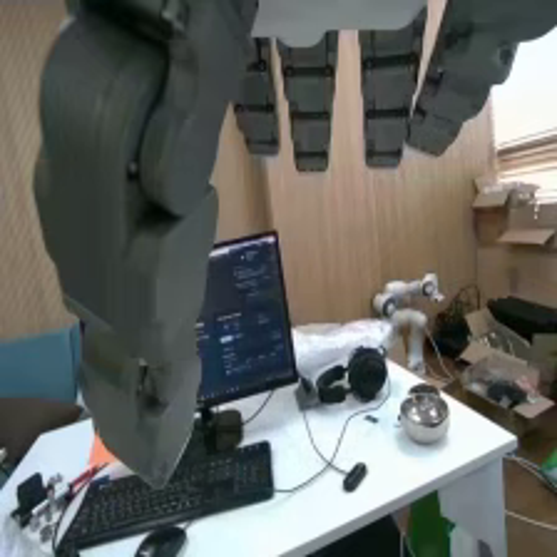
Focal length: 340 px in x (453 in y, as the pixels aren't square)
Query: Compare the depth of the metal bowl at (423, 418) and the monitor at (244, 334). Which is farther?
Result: monitor
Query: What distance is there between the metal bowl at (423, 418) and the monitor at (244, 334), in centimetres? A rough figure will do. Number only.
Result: 47
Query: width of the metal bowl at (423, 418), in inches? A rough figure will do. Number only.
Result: 4
